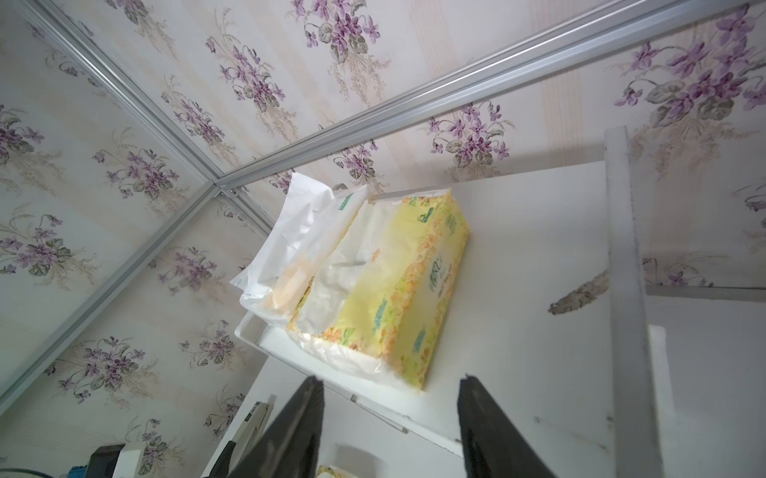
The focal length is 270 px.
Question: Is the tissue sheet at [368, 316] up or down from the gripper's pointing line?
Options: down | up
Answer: down

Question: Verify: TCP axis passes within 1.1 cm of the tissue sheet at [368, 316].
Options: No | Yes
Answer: No

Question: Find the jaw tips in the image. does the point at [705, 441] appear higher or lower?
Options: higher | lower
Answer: lower

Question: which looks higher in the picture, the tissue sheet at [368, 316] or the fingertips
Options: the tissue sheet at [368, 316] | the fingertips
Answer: the tissue sheet at [368, 316]

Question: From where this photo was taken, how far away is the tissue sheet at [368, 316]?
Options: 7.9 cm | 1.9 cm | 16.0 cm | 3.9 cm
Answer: 16.0 cm

